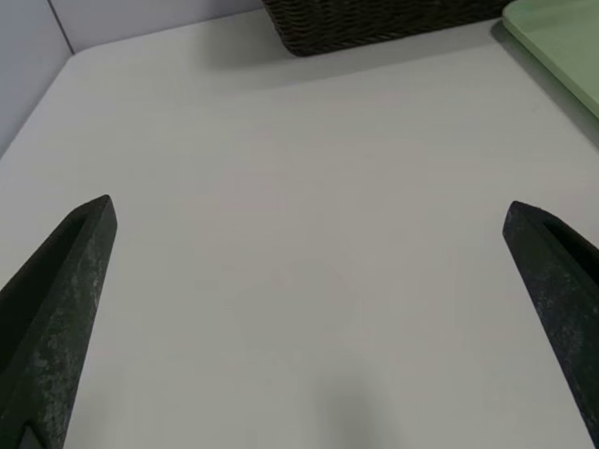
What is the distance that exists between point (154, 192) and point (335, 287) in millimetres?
155

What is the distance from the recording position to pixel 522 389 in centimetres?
19.6

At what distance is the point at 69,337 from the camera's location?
90 mm

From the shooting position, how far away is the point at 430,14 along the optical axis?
444 mm

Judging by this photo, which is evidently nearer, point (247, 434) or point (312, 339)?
point (247, 434)

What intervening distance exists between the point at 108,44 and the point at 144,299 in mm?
444

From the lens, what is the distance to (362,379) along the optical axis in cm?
21.0

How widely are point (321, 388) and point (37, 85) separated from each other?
46.0 cm

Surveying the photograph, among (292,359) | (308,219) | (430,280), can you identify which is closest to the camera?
(292,359)

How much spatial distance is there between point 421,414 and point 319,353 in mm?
49

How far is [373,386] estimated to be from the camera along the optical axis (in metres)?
0.21

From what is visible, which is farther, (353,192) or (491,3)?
(491,3)

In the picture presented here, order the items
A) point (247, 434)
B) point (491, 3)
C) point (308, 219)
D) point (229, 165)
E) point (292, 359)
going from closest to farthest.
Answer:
1. point (247, 434)
2. point (292, 359)
3. point (308, 219)
4. point (229, 165)
5. point (491, 3)

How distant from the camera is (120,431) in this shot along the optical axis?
21.0cm

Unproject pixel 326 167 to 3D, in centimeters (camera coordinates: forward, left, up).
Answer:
(32.8, -1.7, 3.6)

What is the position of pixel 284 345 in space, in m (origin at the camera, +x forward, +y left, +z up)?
(0.229, 0.007, -0.053)

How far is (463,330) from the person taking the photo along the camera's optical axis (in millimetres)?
220

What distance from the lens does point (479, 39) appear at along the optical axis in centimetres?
42.9

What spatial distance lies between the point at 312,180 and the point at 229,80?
183mm

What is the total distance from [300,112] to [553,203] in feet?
0.62

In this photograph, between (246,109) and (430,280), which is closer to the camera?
(430,280)

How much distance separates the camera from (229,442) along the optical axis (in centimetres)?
19.9

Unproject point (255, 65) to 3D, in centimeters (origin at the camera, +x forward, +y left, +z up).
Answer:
(47.1, 4.0, 14.3)
